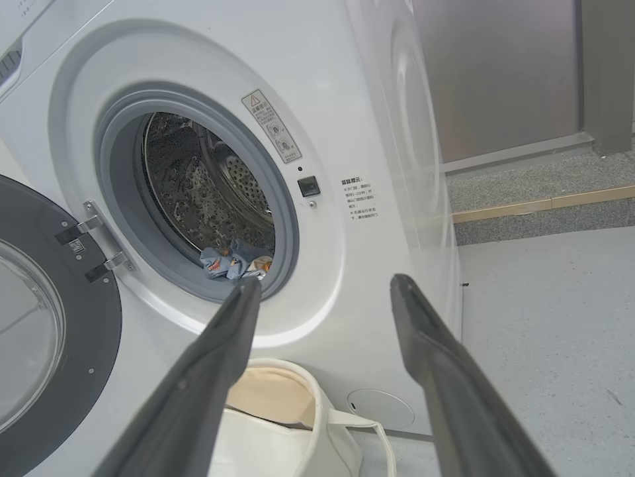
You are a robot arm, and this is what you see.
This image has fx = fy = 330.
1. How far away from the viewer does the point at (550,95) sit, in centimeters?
100.7 centimeters
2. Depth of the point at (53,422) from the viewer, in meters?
0.497 meters
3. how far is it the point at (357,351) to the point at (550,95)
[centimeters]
108.2 centimeters
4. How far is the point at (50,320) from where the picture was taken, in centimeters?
49.7 centimeters
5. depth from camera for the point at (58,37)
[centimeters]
38.8 centimeters
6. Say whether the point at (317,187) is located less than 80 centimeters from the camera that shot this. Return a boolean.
True
